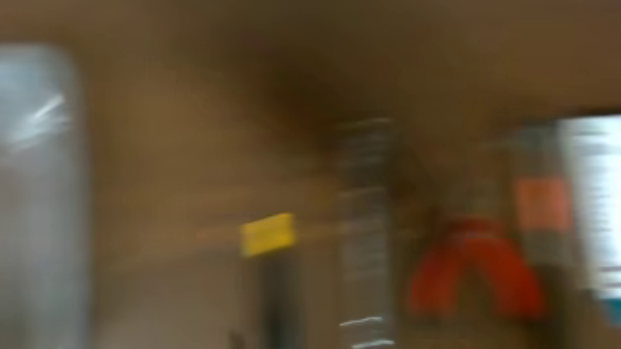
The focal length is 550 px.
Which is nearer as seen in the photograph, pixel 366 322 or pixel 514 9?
pixel 366 322

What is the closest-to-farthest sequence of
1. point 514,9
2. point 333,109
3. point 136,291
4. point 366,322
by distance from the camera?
point 136,291 < point 366,322 < point 333,109 < point 514,9

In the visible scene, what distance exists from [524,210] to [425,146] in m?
0.09

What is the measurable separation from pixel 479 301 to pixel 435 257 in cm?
4.3

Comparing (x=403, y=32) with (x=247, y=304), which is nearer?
(x=247, y=304)

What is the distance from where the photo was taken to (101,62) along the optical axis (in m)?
0.37

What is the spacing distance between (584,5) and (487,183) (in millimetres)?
178

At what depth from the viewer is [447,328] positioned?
0.38m

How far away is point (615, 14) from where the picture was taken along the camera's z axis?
1.577ft

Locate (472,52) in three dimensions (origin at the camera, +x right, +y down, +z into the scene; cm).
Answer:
(12.2, -9.2, 44.2)

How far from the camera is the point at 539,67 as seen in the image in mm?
452

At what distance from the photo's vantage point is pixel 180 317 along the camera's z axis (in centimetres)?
34.4

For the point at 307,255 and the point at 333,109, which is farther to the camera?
the point at 333,109

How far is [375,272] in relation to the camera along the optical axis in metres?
0.38

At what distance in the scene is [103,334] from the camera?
1.083 feet

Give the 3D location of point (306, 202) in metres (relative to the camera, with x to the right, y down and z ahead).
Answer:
(-0.004, 0.020, 0.383)

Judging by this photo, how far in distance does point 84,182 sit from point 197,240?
0.279 ft

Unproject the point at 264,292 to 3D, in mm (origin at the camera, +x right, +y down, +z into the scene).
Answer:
(-31, 80, 361)

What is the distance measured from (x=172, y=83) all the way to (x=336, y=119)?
120 mm

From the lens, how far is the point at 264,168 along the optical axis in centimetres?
38.1

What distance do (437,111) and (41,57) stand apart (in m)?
0.29

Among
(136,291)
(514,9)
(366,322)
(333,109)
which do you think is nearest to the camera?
(136,291)

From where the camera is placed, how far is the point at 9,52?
359 mm
